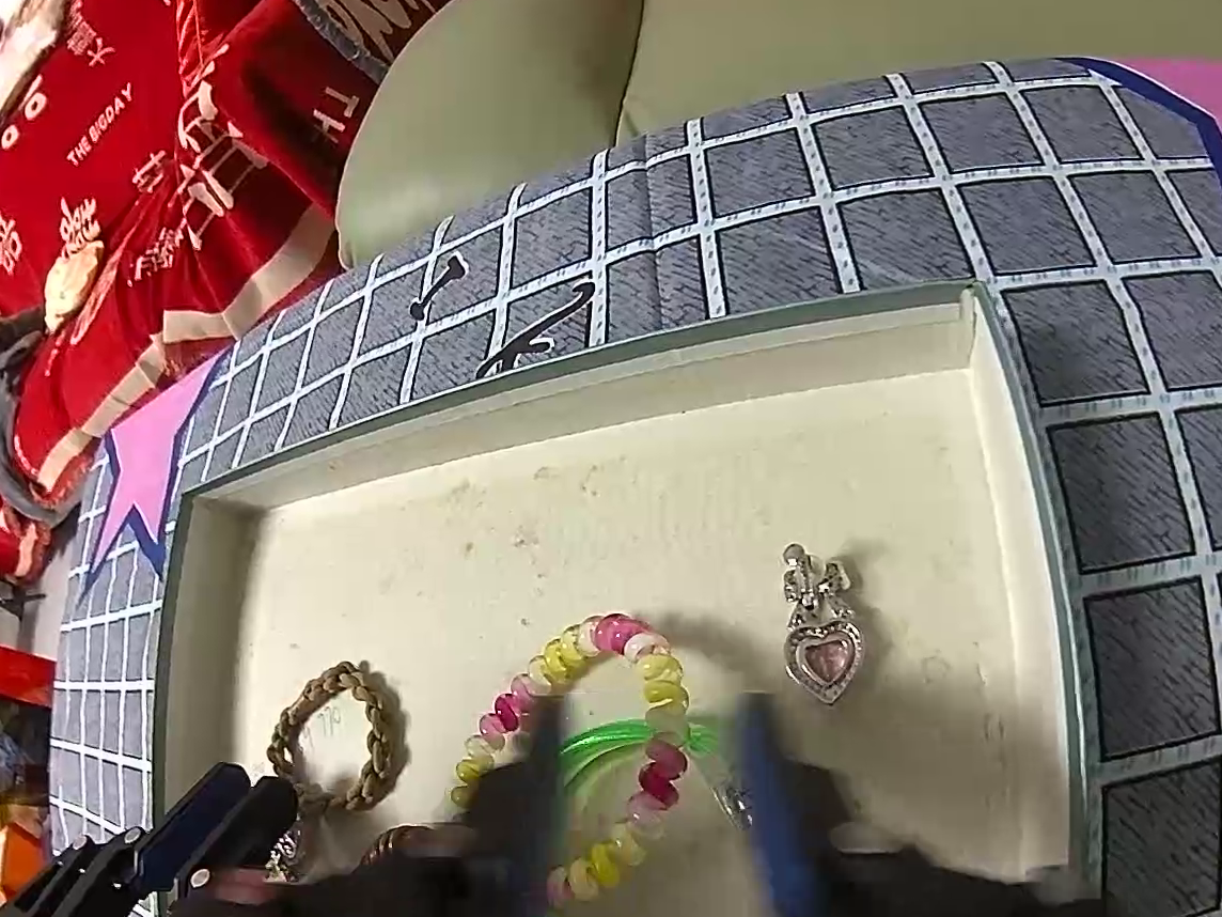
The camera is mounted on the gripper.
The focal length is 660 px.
How wide is the silver charm @ 824,643 where the fingers would close on it? Give it in centimeters. -> roughly 1.5 cm
Work out how long the silver charm @ 824,643 is. Give it in centimeters. -> roughly 3.1 cm
Need depth of the silver charm @ 824,643 from the camera. Give it in centimeters. -> roughly 14.2 cm
